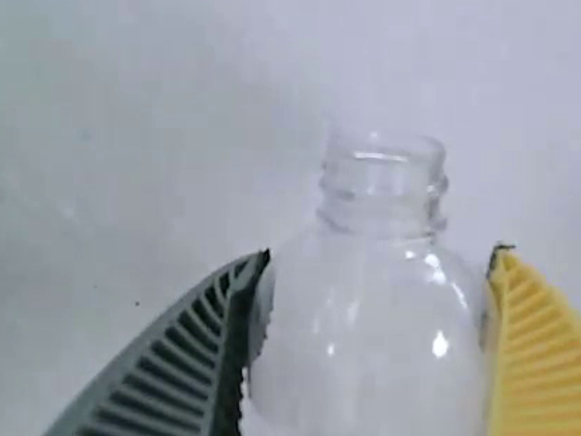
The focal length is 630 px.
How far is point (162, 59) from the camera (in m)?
0.21
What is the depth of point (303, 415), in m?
0.10
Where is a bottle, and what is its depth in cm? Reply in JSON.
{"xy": [369, 370], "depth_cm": 10.0}
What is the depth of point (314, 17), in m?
0.23
